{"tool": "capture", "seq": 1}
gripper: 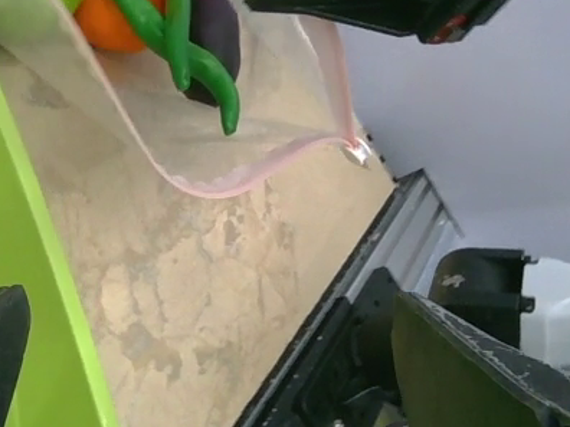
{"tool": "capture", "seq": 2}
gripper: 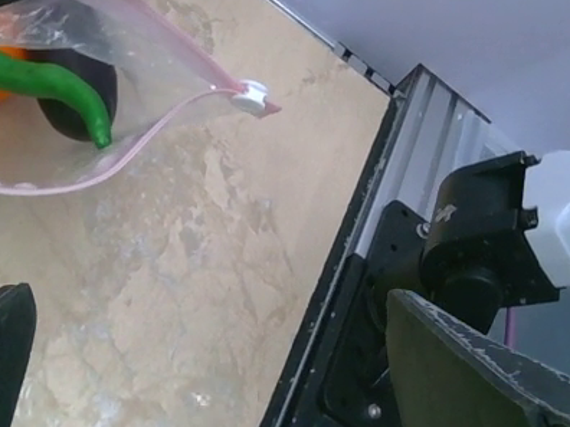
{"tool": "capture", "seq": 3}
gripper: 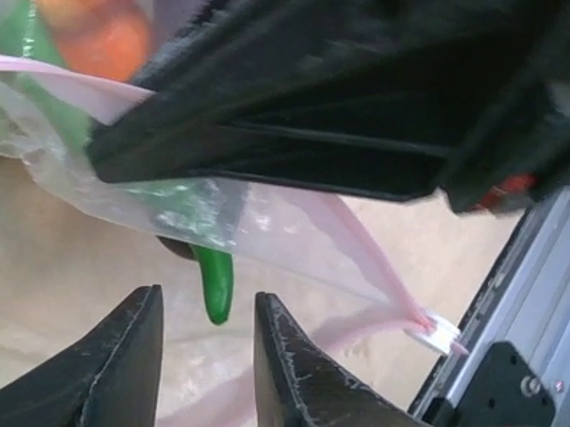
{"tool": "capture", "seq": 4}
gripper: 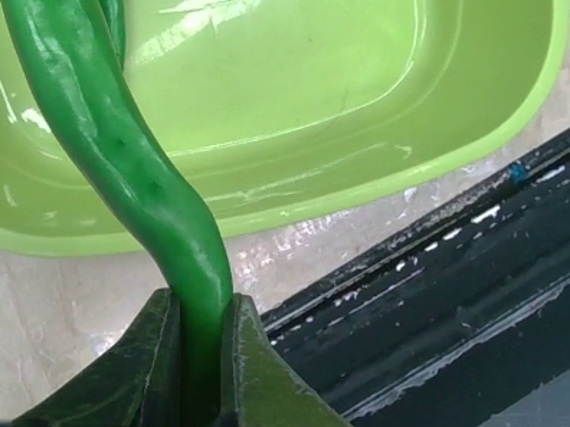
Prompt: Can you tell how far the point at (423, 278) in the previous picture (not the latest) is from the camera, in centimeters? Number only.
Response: 44

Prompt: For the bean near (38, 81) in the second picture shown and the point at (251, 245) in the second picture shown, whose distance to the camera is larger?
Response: point at (251, 245) in the second picture shown

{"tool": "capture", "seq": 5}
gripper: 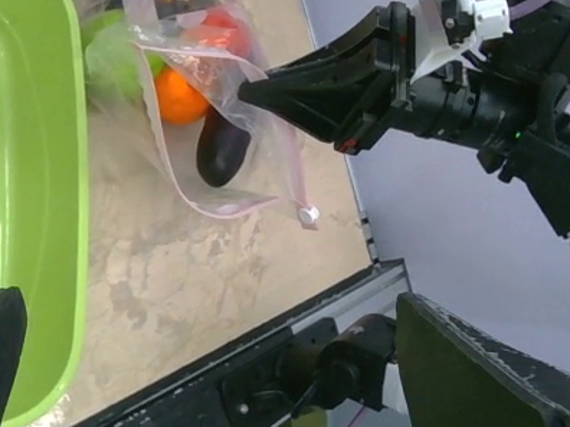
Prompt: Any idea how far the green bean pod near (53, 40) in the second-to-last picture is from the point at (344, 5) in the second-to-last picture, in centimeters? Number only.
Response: 23

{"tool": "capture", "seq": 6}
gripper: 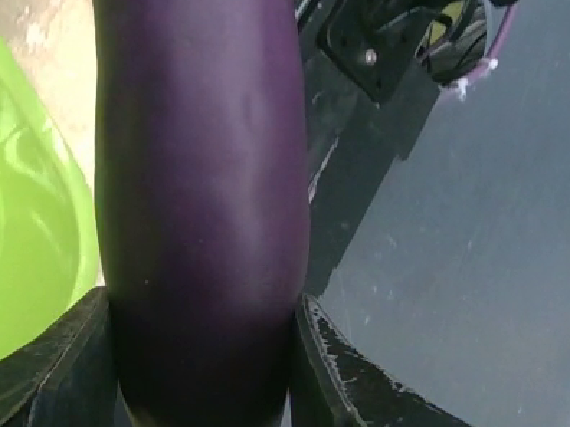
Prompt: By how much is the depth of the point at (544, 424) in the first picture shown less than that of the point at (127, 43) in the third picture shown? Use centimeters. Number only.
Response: 14

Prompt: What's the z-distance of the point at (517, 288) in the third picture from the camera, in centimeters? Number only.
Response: 49

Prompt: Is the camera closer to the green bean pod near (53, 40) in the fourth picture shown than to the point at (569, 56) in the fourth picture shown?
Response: yes

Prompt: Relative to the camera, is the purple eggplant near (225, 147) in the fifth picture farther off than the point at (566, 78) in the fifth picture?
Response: yes

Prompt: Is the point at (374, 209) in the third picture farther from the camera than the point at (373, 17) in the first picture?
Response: yes

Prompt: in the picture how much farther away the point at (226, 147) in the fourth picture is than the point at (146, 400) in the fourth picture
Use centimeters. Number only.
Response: 23

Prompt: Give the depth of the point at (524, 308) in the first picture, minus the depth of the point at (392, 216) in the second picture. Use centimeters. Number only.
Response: -10

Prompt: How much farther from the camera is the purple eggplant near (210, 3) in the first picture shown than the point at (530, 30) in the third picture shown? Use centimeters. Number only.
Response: 29

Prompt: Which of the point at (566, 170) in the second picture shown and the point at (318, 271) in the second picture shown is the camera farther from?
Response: point at (318, 271) in the second picture shown

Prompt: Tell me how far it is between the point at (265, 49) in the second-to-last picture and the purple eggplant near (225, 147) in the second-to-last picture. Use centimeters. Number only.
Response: 26

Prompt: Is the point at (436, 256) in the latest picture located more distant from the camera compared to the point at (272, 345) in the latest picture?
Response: yes

